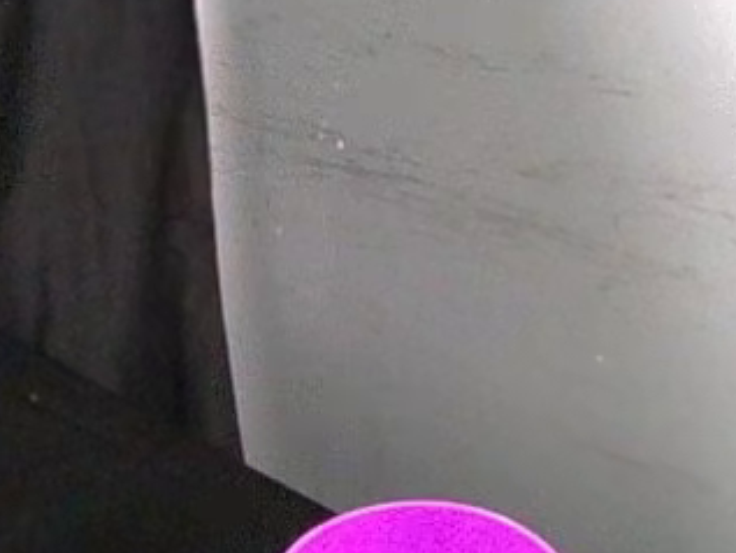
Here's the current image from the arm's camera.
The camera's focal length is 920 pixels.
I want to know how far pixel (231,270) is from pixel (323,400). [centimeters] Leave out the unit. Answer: 19.2
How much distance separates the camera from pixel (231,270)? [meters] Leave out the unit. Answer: 1.095
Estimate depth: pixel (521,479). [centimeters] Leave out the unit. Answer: 90.1
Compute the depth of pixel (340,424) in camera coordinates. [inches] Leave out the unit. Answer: 41.2
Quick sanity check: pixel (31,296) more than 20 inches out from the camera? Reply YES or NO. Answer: YES
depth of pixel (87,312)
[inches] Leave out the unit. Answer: 40.2
